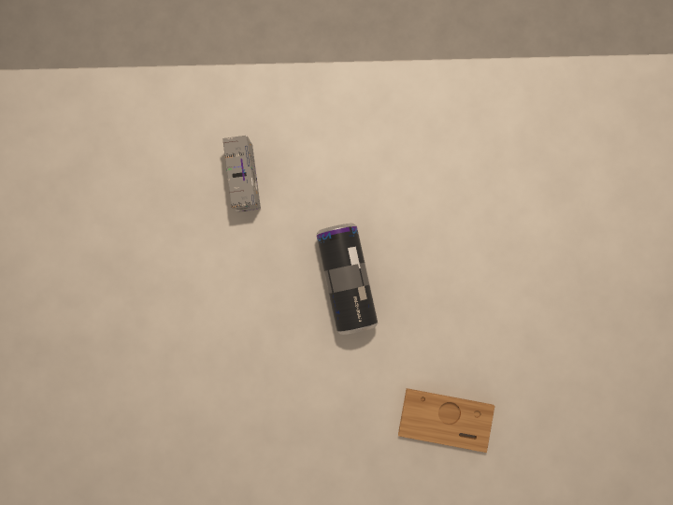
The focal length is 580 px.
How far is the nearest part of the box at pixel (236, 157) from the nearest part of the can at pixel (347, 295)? 3 inches.
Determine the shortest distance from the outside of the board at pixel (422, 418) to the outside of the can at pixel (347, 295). 4 inches.
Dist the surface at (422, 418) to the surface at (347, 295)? 8 inches.
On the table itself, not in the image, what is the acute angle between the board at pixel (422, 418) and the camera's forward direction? 79°.
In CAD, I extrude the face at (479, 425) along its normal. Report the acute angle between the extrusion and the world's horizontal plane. 90°.
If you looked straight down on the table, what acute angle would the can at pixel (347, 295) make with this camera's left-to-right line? 78°.
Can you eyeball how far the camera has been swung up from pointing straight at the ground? 2°.
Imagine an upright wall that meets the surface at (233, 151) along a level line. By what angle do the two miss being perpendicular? 0°.
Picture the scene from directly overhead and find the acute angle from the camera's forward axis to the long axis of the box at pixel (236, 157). 7°.
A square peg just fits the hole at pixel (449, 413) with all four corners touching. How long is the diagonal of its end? 1 inch.
